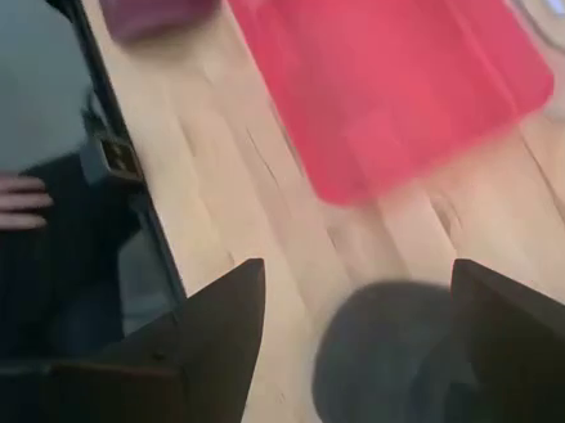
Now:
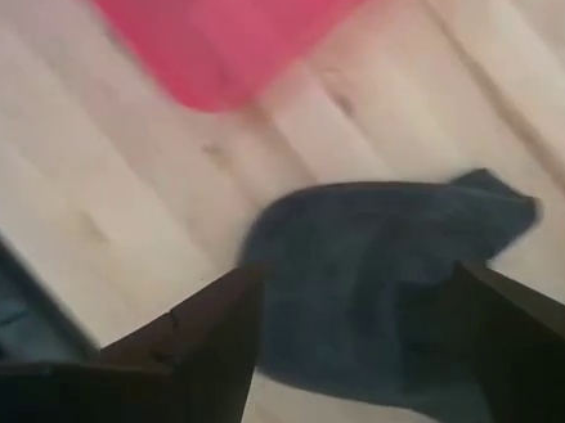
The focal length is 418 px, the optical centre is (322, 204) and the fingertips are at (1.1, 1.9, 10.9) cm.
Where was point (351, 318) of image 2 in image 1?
[408, 401]
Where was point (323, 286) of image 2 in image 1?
[392, 364]
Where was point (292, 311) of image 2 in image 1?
[361, 376]
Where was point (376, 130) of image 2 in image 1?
[465, 246]
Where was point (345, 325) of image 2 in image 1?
[401, 404]
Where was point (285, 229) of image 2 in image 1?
[372, 306]
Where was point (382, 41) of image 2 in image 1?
[489, 178]
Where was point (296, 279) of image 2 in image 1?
[371, 351]
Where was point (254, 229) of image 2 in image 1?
[348, 301]
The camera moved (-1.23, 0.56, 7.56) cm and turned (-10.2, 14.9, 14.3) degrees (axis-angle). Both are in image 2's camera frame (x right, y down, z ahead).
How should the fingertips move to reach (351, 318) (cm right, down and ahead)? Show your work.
In image 1: (408, 401)
Lens distortion: small
With the camera's turn undone = (408, 401) rotated by (10.2, -14.9, -14.3) degrees = (330, 301)
Parallax in x = 330 - 351 = -21 px
Pixels from centre = 330 - 322 = 8 px
Depth = (focal length * move right - pixels from centre * move ahead) / parallax = (418 * (-1.23) - 8 * 7.56) / (-21) = (-514.14 - 60.48) / (-21) = -574.62 / (-21) = 27.4 cm
Right of the camera = (x - centre x) * depth / focal length = (351 - 322) * 27.4 / 418 = 1.9 cm
Down from the camera = (y - centre y) * depth / focal length = (318 - 204) * 27.4 / 418 = 7.5 cm
Offset = (right, down, depth) - fingertips = (1.9, 7.5, 27.4) - (1.1, 1.9, 10.9) = (0.8, 5.6, 16.5) cm
If I closed now, would that point be between the fingertips? no
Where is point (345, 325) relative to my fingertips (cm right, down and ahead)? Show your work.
In image 1: (401, 404)
Lens distortion: small
With the camera's turn undone = (401, 404) rotated by (10.2, -14.9, -14.3) degrees = (325, 305)
Parallax in x = 325 - 345 = -20 px
Pixels from centre = 325 - 322 = 3 px
Depth = (focal length * move right - pixels from centre * move ahead) / parallax = (418 * (-1.23) - 3 * 7.56) / (-20) = (-514.14 - 22.68) / (-20) = -536.82 / (-20) = 26.8 cm
Right of the camera = (x - centre x) * depth / focal length = (345 - 322) * 26.8 / 418 = 1.5 cm
Down from the camera = (y - centre y) * depth / focal length = (325 - 204) * 26.8 / 418 = 7.8 cm
Offset = (right, down, depth) - fingertips = (1.5, 7.8, 26.8) - (1.1, 1.9, 10.9) = (0.4, 5.9, 15.9) cm
If I closed now, would that point be between the fingertips? no
